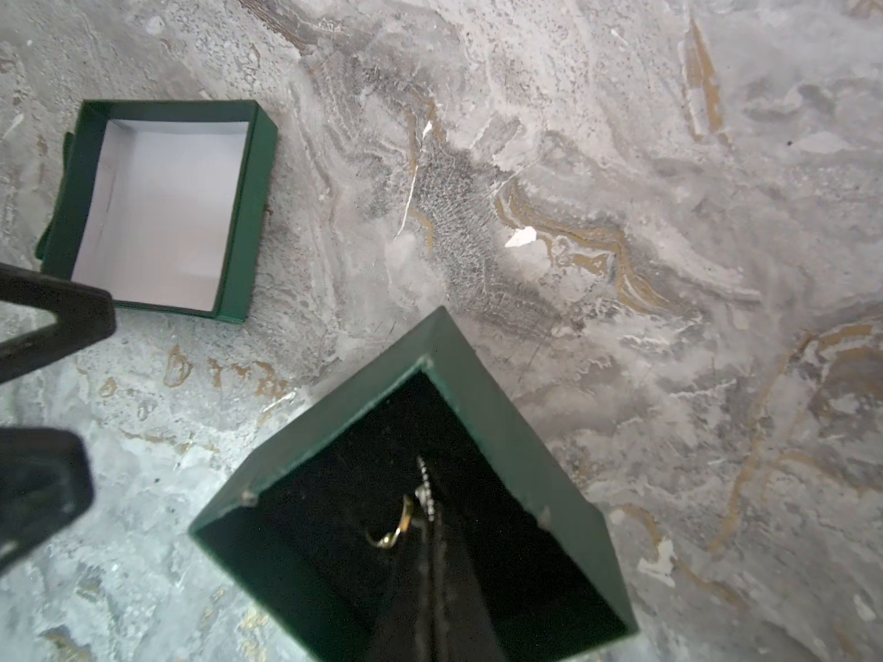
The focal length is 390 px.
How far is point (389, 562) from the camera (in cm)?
12.3
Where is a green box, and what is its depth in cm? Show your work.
Pixel: (154, 232)
Edges: (61, 183), (263, 215)
Size in the image = sqrt((263 - 61)**2 + (215 - 183)**2) = 205 px
True size ~ 9.1 cm
Depth = focal length * true size / size in the image = 390 * 9.1 / 205 = 17.3 cm
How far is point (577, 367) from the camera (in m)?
0.149
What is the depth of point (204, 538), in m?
0.112
